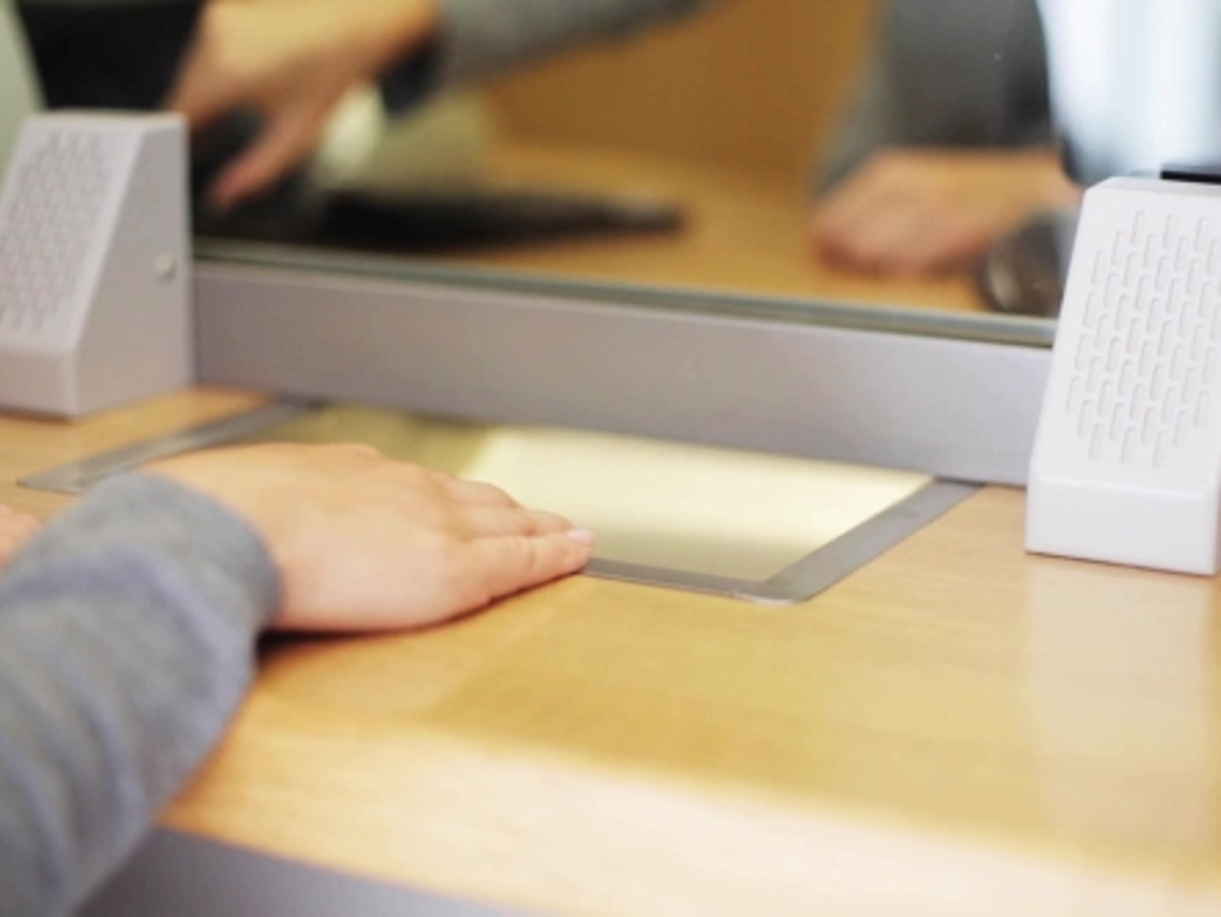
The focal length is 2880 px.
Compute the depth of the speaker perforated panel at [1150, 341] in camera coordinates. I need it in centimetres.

Its depth is about 106.4 centimetres.

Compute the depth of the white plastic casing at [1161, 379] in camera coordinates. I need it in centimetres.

Its depth is about 105.9 centimetres.

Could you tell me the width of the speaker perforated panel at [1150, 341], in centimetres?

5.0 centimetres wide.

